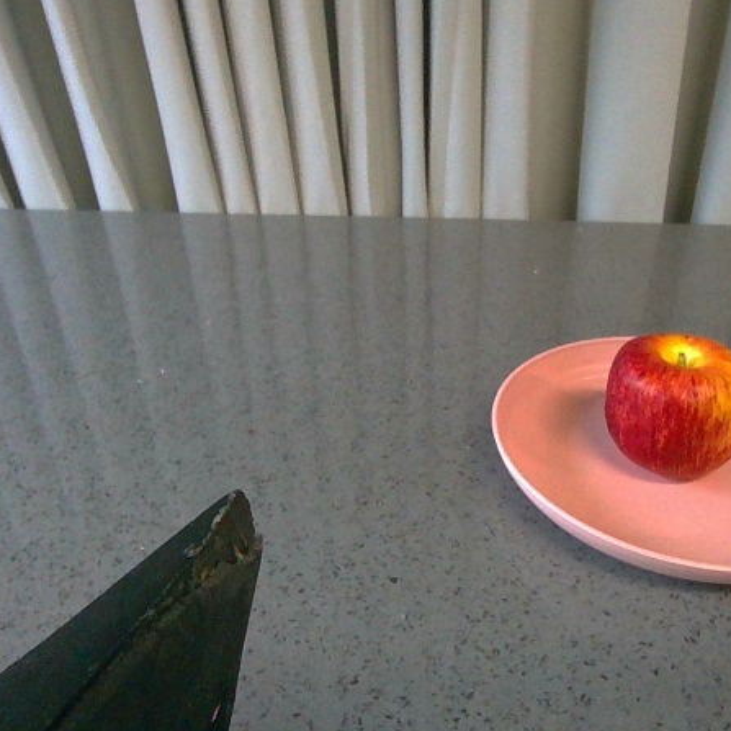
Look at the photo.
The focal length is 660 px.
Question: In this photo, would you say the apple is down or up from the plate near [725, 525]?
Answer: up

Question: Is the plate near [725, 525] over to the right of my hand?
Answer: yes

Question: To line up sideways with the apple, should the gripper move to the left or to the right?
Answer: right

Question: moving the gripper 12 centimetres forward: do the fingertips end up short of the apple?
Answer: yes

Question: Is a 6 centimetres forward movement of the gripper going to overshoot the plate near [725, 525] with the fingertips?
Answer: no

